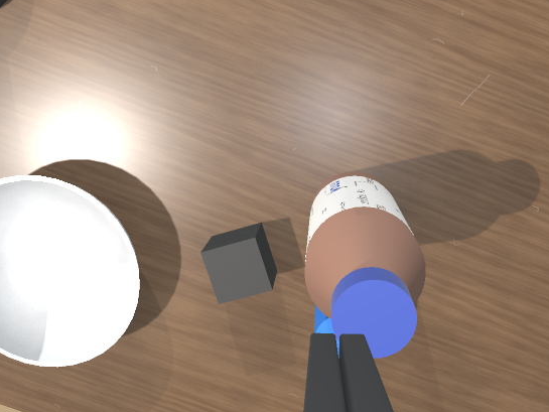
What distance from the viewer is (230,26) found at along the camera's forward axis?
1.061 feet

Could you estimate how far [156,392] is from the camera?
1.262ft

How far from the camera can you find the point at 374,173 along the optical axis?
336 millimetres

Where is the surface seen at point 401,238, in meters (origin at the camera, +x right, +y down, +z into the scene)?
(0.052, 0.013, 0.227)

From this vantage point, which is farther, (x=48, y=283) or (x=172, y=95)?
(x=48, y=283)

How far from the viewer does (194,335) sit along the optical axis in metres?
0.372

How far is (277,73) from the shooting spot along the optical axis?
327mm

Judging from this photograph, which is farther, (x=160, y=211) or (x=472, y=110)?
(x=160, y=211)

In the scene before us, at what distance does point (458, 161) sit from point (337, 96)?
83 mm

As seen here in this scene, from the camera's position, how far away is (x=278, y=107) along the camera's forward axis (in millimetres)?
332

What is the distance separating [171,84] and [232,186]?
0.072 meters

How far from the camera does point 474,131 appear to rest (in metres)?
0.325

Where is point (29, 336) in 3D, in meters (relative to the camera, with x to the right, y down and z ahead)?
(-0.157, 0.084, 0.360)

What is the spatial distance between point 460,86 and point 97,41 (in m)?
0.216

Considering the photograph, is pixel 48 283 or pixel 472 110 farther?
pixel 48 283

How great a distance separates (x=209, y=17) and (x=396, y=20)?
0.355 ft

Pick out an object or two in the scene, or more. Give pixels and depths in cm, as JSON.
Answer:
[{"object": "cube", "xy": [240, 263], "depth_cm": 32.2}, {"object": "bowl", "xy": [46, 271], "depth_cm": 36.6}, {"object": "bottle", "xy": [364, 262], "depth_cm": 21.1}]

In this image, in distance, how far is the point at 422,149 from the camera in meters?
0.330
